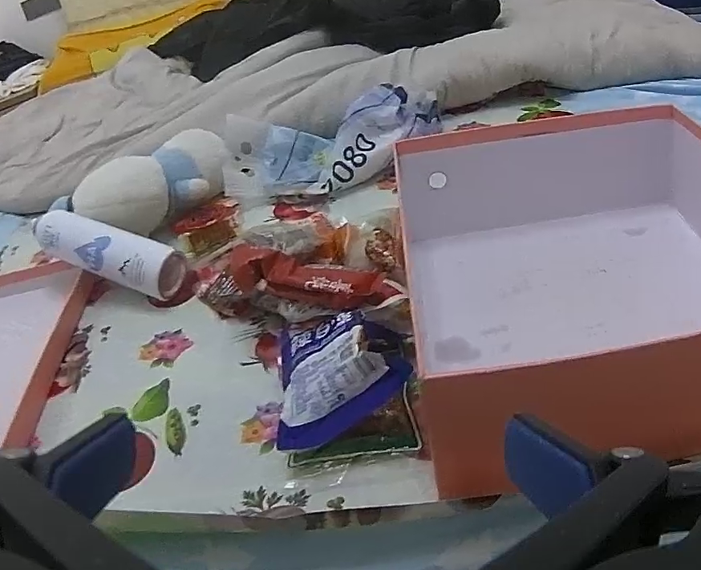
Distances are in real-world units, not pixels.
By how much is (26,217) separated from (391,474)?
0.834m

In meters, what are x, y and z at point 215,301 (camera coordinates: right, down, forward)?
(-0.143, 0.017, 0.620)

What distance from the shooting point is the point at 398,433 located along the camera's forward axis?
0.427 meters

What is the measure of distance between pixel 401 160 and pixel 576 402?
352 mm

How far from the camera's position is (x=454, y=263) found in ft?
1.972

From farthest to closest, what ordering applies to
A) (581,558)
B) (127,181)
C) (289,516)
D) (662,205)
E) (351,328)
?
(127,181) > (662,205) > (351,328) > (289,516) > (581,558)

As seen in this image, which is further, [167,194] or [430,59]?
[430,59]

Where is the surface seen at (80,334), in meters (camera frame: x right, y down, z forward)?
(-0.306, 0.057, 0.628)

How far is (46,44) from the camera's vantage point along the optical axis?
203.6 centimetres

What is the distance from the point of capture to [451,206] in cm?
62.3

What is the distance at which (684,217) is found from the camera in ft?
1.877

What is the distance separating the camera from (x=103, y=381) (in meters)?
0.553

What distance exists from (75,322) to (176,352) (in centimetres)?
16.4

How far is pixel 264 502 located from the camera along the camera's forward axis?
0.406 metres

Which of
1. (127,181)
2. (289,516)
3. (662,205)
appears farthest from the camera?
(127,181)

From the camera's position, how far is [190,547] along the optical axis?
382 millimetres

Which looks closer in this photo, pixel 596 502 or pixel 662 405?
pixel 596 502

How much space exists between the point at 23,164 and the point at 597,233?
1.040m

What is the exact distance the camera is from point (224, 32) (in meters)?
1.155

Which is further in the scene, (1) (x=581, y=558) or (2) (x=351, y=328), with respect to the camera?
(2) (x=351, y=328)

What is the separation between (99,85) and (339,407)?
1.148 metres

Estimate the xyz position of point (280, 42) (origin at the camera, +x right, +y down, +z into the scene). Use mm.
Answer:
(-127, -449, 1034)

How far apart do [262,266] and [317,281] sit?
0.052 metres
